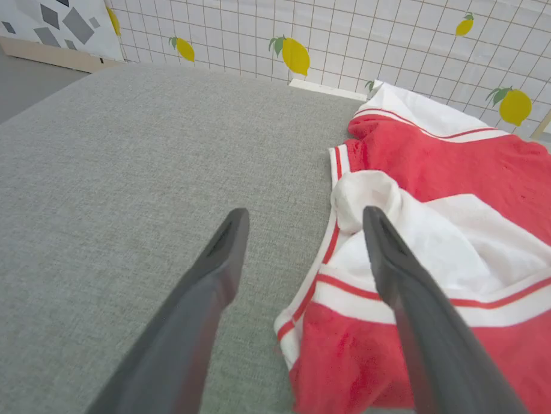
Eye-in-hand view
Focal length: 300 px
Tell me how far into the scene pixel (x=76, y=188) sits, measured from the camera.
0.215 metres
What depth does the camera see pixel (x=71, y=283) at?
0.164 metres
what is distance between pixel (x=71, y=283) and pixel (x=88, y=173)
0.096 metres
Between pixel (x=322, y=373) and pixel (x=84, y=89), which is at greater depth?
Pixel (x=84, y=89)
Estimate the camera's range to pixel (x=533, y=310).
0.153 metres
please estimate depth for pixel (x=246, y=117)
0.293 metres
